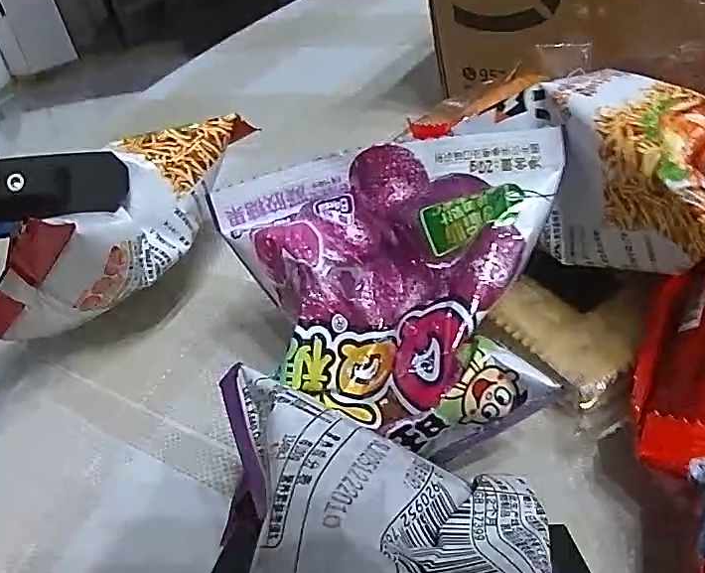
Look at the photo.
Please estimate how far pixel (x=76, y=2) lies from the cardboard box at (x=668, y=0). 323.0 centimetres.
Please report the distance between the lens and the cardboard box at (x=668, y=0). 20.0 centimetres.
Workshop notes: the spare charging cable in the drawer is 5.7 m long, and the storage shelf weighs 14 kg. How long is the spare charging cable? 5.7 m
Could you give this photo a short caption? Assorted packaged snacks lie scattered on a pale tabletop near a cardboard box.
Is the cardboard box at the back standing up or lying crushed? Standing up
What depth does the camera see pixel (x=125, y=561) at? 16.1 centimetres.
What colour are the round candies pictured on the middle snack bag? Purple
